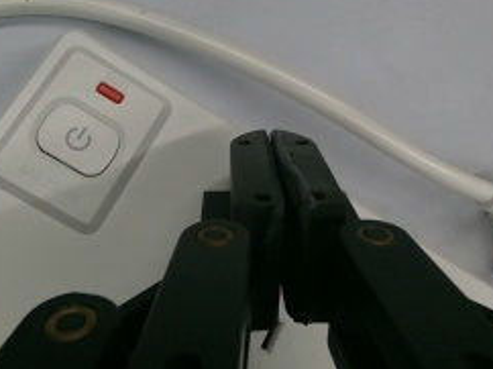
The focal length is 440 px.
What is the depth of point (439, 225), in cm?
15.7
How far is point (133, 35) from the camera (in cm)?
13.7
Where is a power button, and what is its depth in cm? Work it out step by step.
Location: (78, 139)
Edge pixels: (45, 120), (110, 158)
Size in pixels = √((110 - 45)² + (158 - 120)²) = 75 px
True size ≈ 1.7 cm
Depth = focal length × true size / size in pixels = 440 × 1.7 / 75 = 10.0 cm
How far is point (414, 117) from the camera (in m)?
0.16
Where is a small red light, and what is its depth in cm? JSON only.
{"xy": [106, 90], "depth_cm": 10.8}
